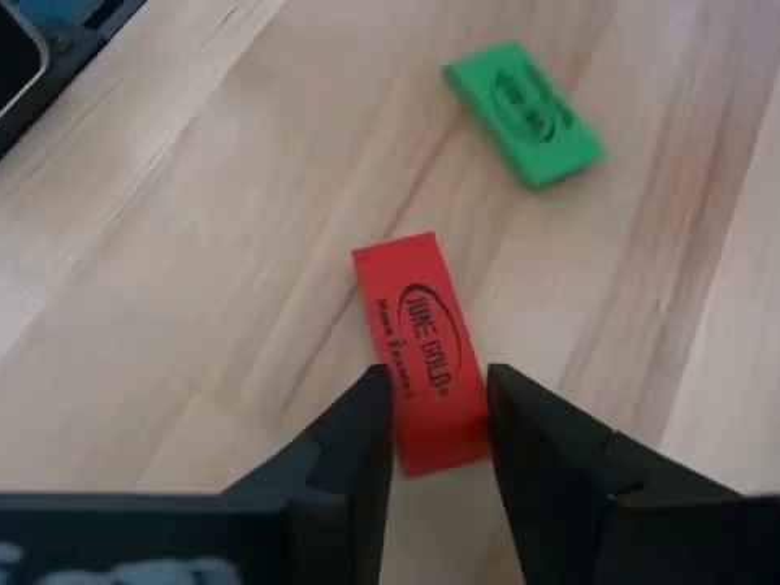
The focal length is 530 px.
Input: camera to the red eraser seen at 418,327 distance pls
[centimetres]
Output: 11.3 cm.
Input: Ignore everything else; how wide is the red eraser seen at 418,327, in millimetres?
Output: 19 mm.
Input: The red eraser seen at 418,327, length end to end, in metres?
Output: 0.050 m.
